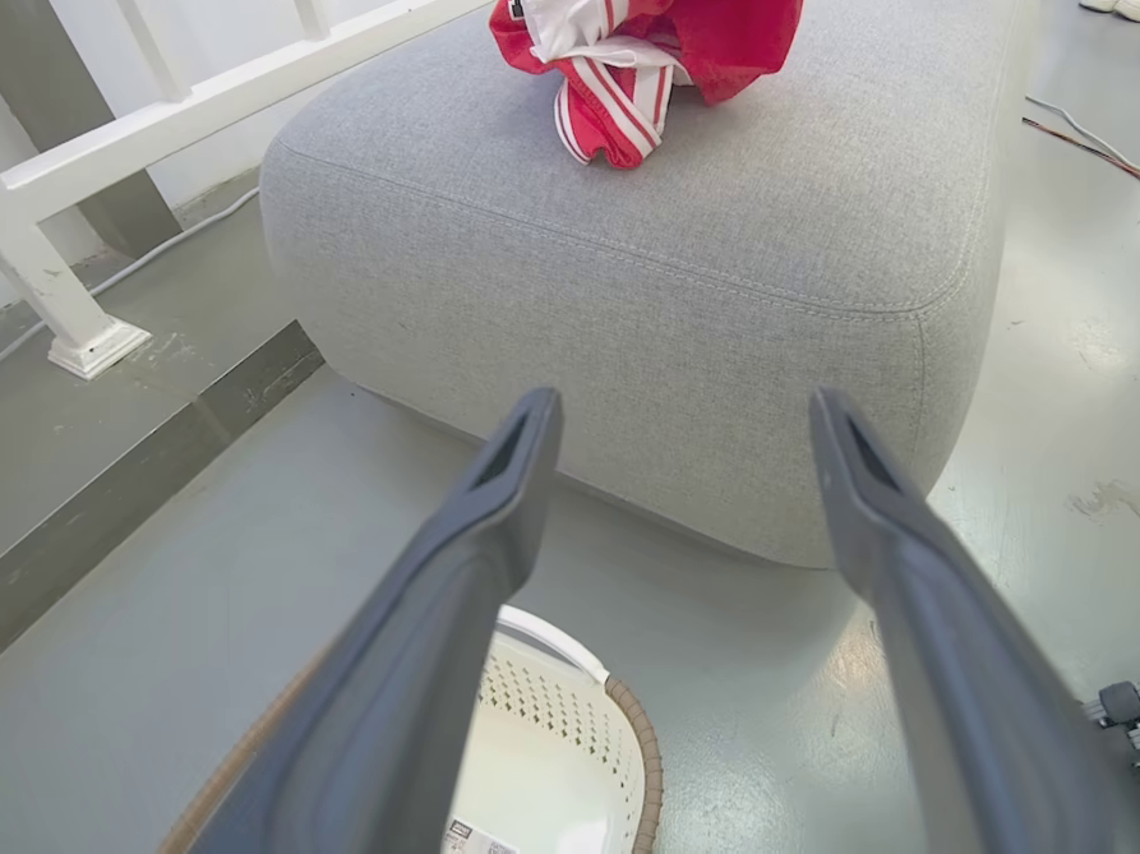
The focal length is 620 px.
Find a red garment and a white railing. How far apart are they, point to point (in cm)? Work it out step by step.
Red garment: pixel (661, 9), depth: about 34.9 cm
White railing: pixel (72, 179), depth: about 55.3 cm
Offset across the image: about 55.0 cm
Depth offset = 55.3 - 34.9 = 20.4 cm
Straight-line distance = sqrt(offset across the image^2 + depth offset^2) = sqrt(55.0^2 + 20.4^2) = 58.7 cm
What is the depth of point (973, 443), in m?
0.684
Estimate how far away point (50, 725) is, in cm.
45.4
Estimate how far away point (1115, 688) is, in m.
0.347
